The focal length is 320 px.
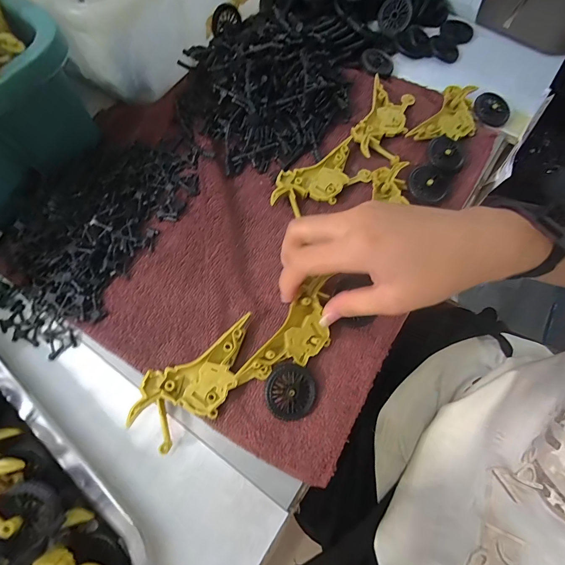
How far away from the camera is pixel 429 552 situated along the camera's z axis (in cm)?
23.4

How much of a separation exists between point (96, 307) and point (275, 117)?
240 mm

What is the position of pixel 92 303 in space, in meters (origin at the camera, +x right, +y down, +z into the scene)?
(-0.151, 0.017, 0.252)

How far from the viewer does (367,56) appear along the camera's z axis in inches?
13.93

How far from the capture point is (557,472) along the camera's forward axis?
19.9 cm

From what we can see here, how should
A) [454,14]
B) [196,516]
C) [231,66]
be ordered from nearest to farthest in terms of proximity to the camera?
[196,516]
[231,66]
[454,14]

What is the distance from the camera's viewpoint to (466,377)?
0.341 metres

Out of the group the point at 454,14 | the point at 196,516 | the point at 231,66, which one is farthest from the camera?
the point at 454,14

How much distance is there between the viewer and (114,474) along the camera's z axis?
0.217 meters

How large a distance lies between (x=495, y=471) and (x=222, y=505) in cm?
20.1

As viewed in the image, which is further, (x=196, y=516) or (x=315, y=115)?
(x=315, y=115)

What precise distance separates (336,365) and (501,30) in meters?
0.447

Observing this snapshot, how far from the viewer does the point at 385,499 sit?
313mm

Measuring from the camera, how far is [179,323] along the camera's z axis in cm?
25.1

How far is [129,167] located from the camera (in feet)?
0.963

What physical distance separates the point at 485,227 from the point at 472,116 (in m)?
0.197

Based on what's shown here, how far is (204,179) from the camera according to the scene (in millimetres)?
290

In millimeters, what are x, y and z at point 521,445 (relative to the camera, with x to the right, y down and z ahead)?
(185, 126, 244)

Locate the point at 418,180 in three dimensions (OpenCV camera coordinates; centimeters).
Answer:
(12.5, -9.4, 29.1)

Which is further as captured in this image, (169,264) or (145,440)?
(169,264)

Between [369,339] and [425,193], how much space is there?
14.7 centimetres

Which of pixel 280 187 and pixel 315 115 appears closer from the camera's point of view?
pixel 280 187

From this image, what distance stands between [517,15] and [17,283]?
579mm
